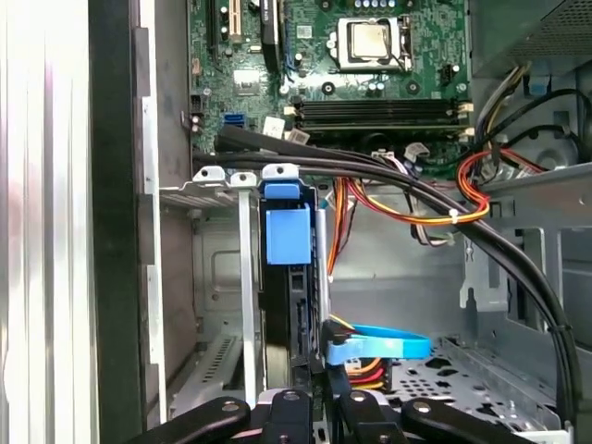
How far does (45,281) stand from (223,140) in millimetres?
215

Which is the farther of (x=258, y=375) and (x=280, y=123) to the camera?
(x=280, y=123)

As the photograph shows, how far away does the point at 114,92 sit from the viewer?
0.515 ft

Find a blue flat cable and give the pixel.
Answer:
(379, 348)

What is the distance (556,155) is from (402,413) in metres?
0.332

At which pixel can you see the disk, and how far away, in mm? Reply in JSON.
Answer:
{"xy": [288, 231], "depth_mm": 175}

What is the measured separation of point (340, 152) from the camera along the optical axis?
257 millimetres

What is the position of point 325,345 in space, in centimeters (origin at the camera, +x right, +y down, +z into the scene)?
(1.2, 5.1, 15.5)

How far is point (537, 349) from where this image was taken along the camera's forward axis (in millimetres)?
244

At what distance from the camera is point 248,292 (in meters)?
0.177

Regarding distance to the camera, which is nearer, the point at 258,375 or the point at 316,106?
the point at 258,375

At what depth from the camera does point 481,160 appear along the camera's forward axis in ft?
0.984

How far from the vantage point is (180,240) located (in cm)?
28.6

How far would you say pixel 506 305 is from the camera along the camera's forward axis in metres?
0.276

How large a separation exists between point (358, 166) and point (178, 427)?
19.8cm

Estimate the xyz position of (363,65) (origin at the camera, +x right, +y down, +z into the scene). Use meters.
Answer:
(0.058, -0.139, 0.314)

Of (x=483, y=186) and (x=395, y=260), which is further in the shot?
(x=395, y=260)

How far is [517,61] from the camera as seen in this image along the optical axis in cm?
30.1

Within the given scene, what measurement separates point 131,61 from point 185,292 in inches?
7.26
